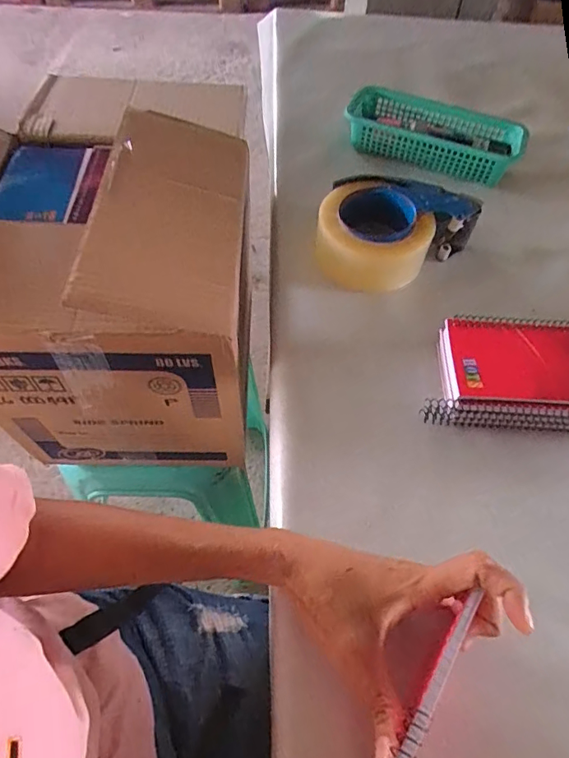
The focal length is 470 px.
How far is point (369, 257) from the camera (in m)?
0.474
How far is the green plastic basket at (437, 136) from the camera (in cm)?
61.1
